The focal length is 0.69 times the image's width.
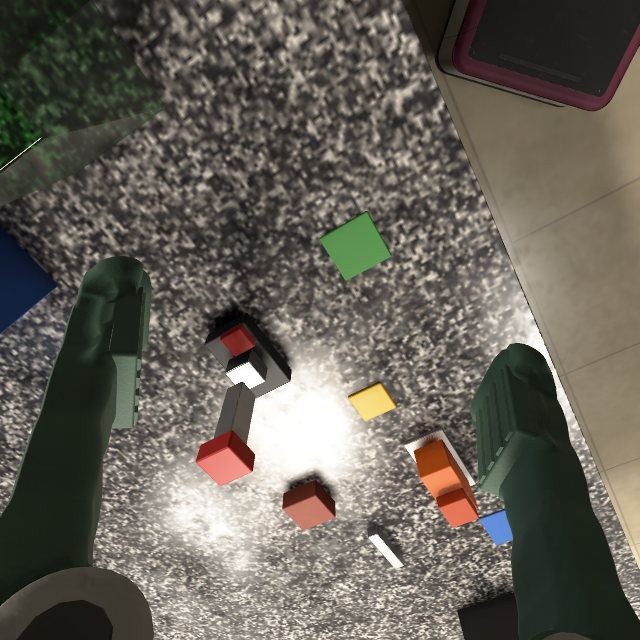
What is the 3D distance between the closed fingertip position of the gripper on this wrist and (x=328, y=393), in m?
0.47

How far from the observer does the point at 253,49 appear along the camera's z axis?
1.324ft

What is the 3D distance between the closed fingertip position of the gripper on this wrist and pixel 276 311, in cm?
40.4

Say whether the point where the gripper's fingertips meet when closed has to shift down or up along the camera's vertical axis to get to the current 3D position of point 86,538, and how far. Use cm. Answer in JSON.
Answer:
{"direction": "down", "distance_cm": 2.4}

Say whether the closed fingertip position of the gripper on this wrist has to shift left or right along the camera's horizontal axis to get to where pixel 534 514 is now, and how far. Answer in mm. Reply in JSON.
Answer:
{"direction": "right", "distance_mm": 42}

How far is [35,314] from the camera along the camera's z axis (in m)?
0.54

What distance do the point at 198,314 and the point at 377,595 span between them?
650mm

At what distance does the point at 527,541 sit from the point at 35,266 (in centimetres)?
55.5

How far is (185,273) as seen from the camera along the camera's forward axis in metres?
0.51

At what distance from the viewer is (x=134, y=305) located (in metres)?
0.11

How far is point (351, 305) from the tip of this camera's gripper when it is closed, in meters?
0.40

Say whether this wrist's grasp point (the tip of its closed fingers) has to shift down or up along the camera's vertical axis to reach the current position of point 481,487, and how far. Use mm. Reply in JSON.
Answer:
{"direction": "down", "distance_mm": 36}

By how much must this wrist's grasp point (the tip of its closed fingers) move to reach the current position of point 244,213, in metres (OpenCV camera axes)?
(-0.082, -0.120, 0.341)

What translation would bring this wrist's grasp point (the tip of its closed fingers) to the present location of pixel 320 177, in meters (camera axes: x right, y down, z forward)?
(-0.001, -0.153, 0.323)

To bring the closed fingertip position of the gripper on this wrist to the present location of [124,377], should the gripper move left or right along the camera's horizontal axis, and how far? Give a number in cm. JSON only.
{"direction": "left", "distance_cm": 4.3}

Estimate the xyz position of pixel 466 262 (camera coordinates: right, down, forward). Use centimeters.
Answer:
(16.6, -6.5, 50.6)

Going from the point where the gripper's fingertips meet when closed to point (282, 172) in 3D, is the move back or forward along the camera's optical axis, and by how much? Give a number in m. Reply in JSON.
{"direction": "forward", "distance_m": 0.321}

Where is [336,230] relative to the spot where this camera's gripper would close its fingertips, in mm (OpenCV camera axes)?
(17, -103, 347)

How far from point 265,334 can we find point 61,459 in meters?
0.48

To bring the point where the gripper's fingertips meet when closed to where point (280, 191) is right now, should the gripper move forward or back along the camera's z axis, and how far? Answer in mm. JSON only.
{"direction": "forward", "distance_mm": 330}
